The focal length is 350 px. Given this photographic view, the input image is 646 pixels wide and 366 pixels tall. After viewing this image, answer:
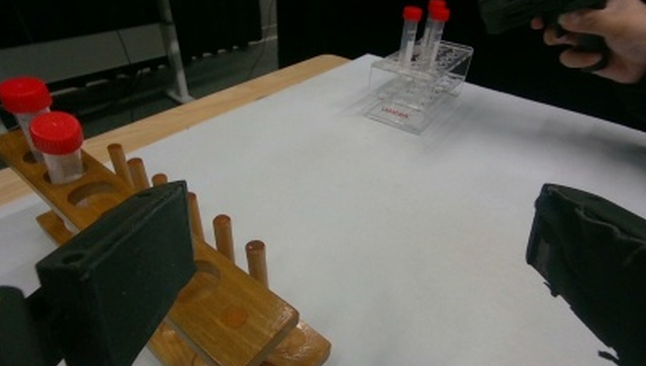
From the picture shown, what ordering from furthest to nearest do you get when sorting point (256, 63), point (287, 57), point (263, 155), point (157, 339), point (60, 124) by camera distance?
1. point (256, 63)
2. point (287, 57)
3. point (263, 155)
4. point (157, 339)
5. point (60, 124)

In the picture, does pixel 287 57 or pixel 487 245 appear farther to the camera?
pixel 287 57

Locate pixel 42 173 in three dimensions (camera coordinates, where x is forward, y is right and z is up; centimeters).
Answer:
(20.5, -16.4, 0.6)

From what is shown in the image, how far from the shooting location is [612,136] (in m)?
0.451

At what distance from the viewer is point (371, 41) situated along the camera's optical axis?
129.9 centimetres

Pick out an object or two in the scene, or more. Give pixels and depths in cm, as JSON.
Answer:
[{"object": "rack", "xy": [219, 302], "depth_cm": 14.3}]

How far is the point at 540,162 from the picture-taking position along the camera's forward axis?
1.308 ft

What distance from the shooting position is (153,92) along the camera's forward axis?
1.902 meters

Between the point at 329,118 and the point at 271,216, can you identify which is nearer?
the point at 271,216

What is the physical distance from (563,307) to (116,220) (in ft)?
0.942

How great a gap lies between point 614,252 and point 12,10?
2.105 m

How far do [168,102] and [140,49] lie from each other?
287 mm

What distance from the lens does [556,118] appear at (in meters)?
0.487

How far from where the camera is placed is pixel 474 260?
278 millimetres

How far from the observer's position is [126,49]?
61.84 inches

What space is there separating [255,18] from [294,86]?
229.3cm

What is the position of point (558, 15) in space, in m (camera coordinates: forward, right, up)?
(0.350, 0.239, 0.171)

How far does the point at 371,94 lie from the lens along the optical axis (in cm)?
52.9
